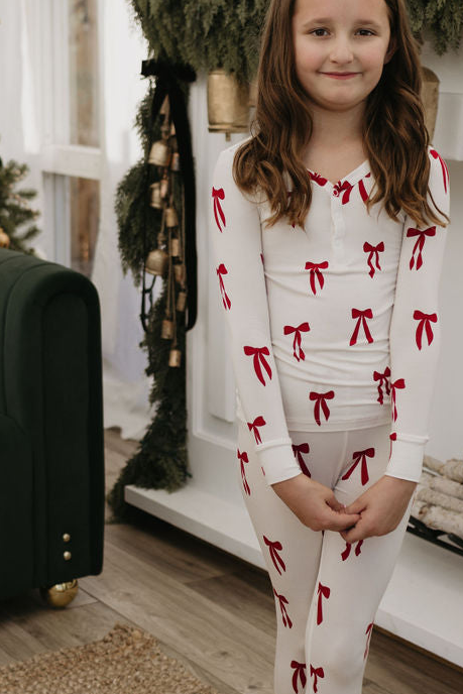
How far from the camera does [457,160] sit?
8.70 ft

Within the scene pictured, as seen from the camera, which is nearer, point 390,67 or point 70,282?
point 390,67

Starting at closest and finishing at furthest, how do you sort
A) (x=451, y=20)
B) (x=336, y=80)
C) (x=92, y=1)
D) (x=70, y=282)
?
(x=336, y=80), (x=451, y=20), (x=70, y=282), (x=92, y=1)

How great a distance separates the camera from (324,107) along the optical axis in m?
1.69

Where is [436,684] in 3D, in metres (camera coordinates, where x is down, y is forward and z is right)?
(0.66, 2.57, 0.40)

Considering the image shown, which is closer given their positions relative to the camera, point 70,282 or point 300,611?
point 300,611

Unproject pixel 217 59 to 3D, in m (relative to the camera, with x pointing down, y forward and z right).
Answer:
(-0.66, 2.97, -0.03)

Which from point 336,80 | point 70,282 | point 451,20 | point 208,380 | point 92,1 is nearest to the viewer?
point 336,80

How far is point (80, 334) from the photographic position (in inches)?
111

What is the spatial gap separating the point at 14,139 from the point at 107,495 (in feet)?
5.49

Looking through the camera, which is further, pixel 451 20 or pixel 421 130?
pixel 451 20

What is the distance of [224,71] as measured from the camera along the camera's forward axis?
296 centimetres

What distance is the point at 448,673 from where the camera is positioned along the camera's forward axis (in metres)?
2.62

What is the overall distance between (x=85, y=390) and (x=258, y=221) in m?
1.23

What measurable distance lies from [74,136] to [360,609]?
340 cm

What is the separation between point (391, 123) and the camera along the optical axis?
1700mm

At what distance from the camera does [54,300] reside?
9.06 feet

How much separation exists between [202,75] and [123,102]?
1.05 meters

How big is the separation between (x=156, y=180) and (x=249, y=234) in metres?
1.63

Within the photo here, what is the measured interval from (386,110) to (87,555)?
153cm

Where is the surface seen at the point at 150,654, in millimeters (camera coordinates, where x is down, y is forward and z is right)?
(617, 2679, -160)

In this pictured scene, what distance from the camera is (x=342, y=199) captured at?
1680 millimetres

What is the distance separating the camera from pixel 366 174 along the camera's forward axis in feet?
5.55
